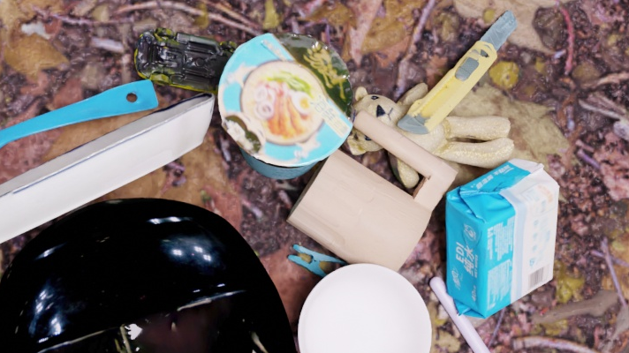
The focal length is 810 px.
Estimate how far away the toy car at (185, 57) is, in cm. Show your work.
Opposite edges: (134, 50), (223, 69)
Actual size ≈ 8.1 cm
Size in the image = √((223 − 134)² + (69 − 50)²) = 91 px
Depth = focal length × actual size / size in the image = 810 × 8.1 / 91 = 72.1 cm
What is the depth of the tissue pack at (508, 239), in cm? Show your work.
Opposite edges: (501, 164), (501, 309)
Actual size ≈ 13.0 cm
Size in the image = 309 − 164 = 145 px
Depth = focal length × actual size / size in the image = 810 × 13.0 / 145 = 72.6 cm
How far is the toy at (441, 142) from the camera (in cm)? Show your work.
Opposite edges: (345, 142), (510, 130)
Actual size ≈ 15.3 cm
Size in the image = √((510 − 345)² + (142 − 130)²) = 165 px
Depth = focal length × actual size / size in the image = 810 × 15.3 / 165 = 75.1 cm
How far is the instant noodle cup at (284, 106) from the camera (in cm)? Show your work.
Opposite edges: (286, 33), (286, 179)
Actual size ≈ 12.5 cm
Size in the image = 179 − 33 = 146 px
Depth = focal length × actual size / size in the image = 810 × 12.5 / 146 = 69.3 cm
